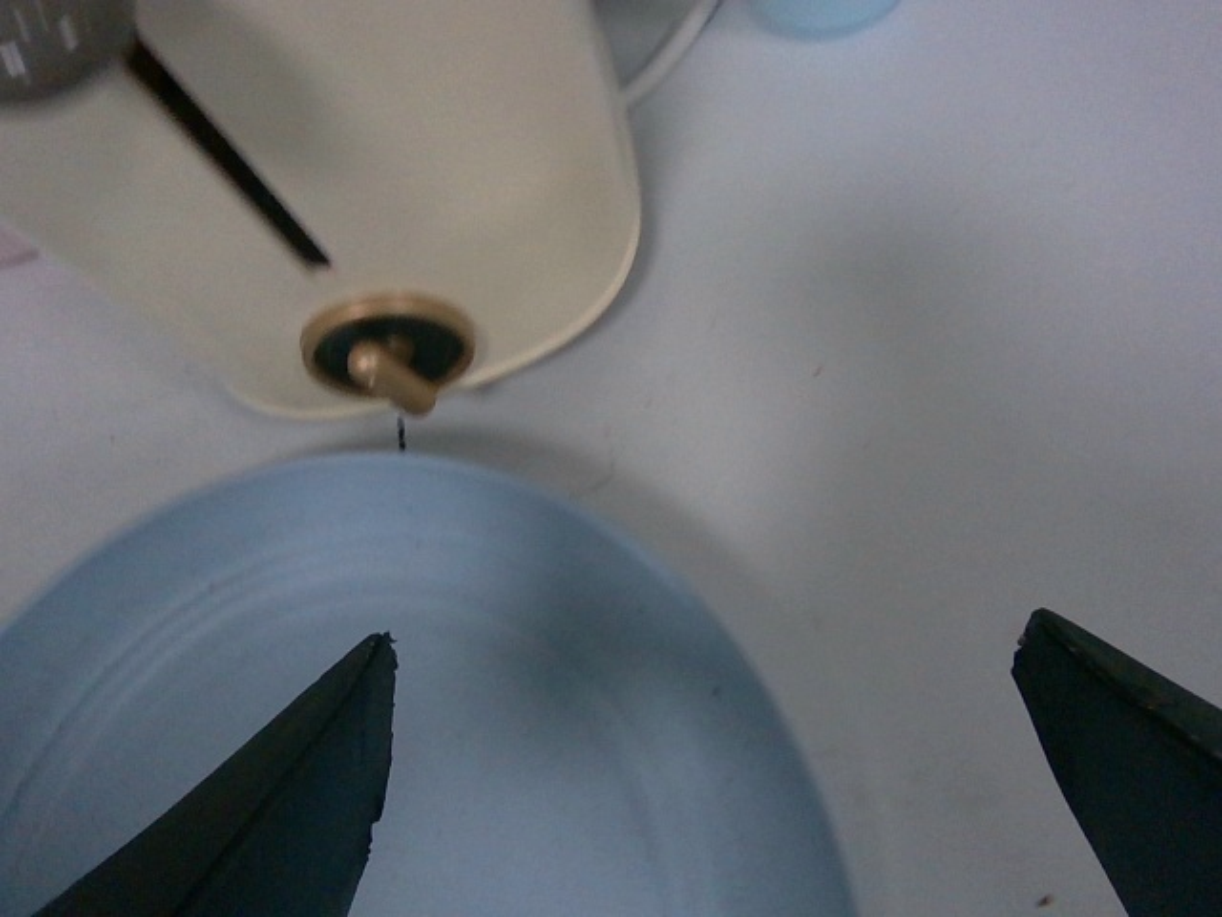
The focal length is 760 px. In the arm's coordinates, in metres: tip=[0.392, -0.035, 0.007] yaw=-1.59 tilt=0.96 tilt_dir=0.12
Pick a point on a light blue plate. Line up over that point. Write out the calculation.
Light blue plate: pixel (596, 759)
Where the gripper would land: (704, 701)
Gap right in the picture ≈ -0.026 m
Gap up in the picture ≈ -0.010 m
Picture right, in the arm's axes = (cos(yaw), sin(yaw)) = (cos(-1.59), sin(-1.59)) = (-0.019, -1.000)
Picture up, in the arm's axes = (-sin(yaw), cos(yaw)) = (1.000, -0.019)
Move = gap right · picture right + gap up · picture up = -0.026 · (-0.019, -1.000) + (-0.010) · (1.000, -0.019) = (-0.010, 0.026) m
Target = tip + move = (0.392, -0.035) + (-0.010, 0.026) = (0.382, -0.009) m
Length of the move = √((-0.010)² + 0.026²) = 0.028 m
Lined up already (within 0.02 m)? 0.028 ≥ 0.02, so no
